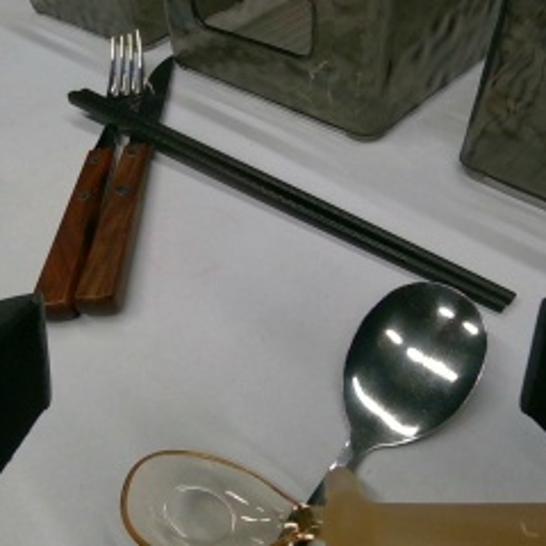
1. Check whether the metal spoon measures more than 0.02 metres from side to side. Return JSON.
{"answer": true}
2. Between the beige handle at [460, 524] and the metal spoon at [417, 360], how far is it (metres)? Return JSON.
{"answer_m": 0.044}
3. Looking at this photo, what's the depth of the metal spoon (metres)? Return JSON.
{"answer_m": 0.141}
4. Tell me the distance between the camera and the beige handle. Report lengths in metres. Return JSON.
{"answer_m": 0.111}
